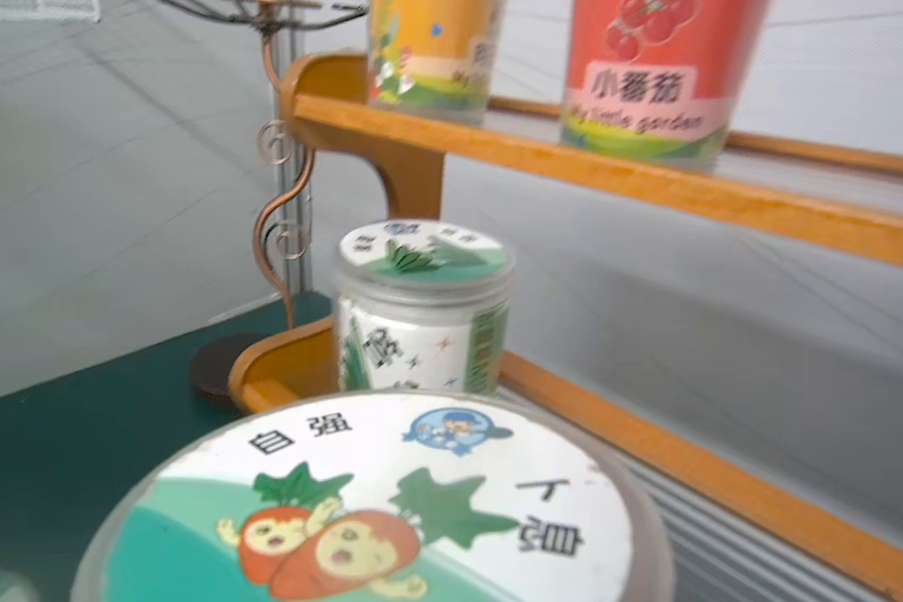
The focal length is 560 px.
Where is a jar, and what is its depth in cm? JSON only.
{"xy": [424, 276], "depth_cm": 23.6}
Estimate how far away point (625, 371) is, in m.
0.539
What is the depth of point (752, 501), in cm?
26.0
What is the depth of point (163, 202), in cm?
65.0
